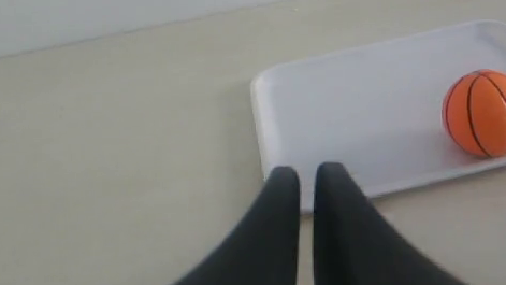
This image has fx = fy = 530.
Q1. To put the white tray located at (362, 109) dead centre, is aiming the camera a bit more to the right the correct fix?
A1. yes

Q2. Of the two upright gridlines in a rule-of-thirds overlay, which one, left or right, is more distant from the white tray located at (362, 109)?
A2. left

